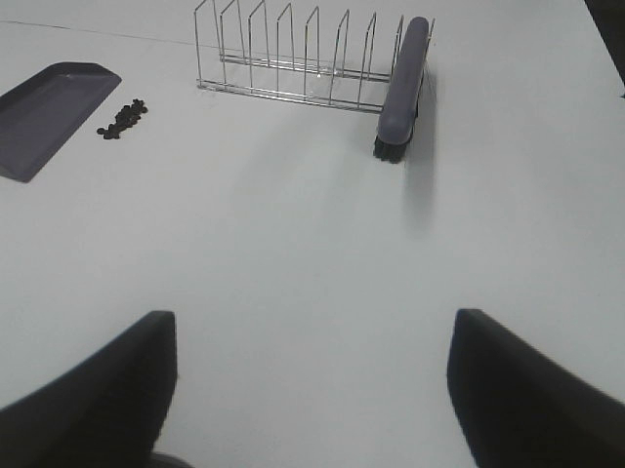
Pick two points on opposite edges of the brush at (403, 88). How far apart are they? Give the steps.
Actual span ≈ 3.0 cm
Edge pixels: (389, 86), (418, 92)
Span in pixels = √((418 - 389)² + (92 - 86)²) = 30 px
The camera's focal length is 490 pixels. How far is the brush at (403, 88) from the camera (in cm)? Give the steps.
Distance from the camera = focal length × actual span / span in pixels = 490 × 3.0 / 30 = 49.0 cm
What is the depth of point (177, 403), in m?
0.361
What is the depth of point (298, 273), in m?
0.444
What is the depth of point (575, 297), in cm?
43.3
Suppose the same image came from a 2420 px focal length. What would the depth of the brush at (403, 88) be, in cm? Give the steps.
Distance from the camera = focal length × actual span / span in pixels = 2420 × 3.0 / 30 = 242.0 cm
